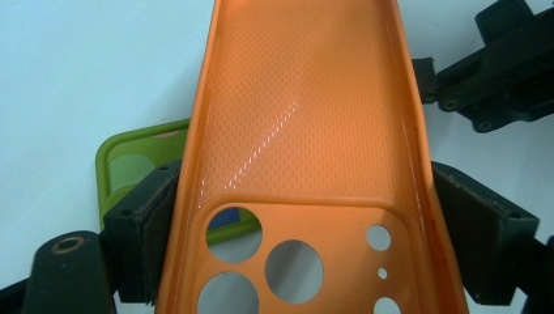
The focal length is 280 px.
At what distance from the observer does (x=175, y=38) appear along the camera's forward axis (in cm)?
21.0

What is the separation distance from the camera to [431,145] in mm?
193

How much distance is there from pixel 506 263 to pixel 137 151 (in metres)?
0.169

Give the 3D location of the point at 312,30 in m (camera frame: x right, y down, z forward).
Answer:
(0.013, -0.047, 0.106)

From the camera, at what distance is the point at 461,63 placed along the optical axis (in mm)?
126

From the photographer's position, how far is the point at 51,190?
164mm

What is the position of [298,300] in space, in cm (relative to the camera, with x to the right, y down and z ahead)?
(1.2, 7.7, 15.3)

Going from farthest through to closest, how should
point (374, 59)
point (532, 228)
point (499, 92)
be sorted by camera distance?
point (499, 92) → point (374, 59) → point (532, 228)

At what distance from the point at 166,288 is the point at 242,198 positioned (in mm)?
29

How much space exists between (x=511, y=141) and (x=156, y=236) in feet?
0.777

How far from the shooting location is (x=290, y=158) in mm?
86

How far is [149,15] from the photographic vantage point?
0.216 meters

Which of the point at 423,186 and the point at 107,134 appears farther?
the point at 107,134

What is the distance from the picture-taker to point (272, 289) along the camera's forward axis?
0.505 feet

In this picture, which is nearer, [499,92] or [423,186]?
[423,186]

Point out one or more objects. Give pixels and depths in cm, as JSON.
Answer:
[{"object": "green case", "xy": [130, 157], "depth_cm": 16.3}, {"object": "orange case", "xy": [301, 118], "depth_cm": 9.2}]

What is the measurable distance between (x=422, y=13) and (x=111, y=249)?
0.275 m

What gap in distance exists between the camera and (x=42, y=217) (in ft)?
0.520
